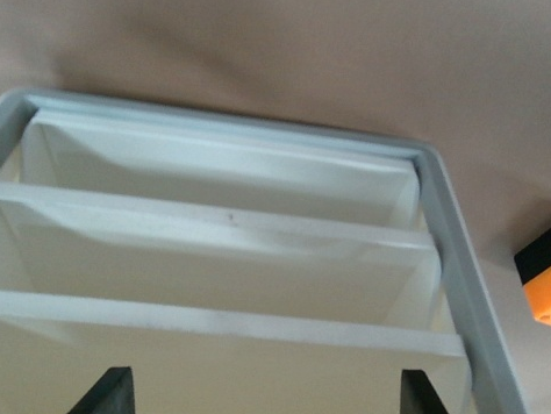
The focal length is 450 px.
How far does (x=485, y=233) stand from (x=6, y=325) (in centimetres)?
34.3

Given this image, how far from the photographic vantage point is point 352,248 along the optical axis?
0.260m

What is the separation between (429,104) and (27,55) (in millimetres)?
259

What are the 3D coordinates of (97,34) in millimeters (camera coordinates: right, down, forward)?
(-107, -104, 279)

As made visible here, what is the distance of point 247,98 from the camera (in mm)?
302

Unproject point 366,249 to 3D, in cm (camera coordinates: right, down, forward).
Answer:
(5.3, 2.5, 26.0)

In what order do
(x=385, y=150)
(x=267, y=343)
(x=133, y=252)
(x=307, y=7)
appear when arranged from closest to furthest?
(x=267, y=343) < (x=307, y=7) < (x=133, y=252) < (x=385, y=150)

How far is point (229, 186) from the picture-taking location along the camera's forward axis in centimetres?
32.4

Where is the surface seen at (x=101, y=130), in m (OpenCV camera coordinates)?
(-0.111, -0.049, 0.295)

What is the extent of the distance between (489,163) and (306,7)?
17.2 centimetres

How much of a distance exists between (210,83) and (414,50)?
12.8 cm

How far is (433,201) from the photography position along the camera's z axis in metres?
0.283

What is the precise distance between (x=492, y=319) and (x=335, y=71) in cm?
17.0

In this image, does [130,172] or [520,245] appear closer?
[130,172]

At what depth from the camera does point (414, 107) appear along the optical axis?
0.295 metres

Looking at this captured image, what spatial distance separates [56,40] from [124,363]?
199 mm

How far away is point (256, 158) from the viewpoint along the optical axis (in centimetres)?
30.5

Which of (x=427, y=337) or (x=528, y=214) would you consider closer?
(x=427, y=337)

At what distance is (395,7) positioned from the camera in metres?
0.253

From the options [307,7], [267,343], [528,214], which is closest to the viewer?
[267,343]

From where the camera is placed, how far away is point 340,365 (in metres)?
0.223

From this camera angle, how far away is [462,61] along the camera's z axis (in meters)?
0.270

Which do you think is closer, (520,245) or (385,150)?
(385,150)
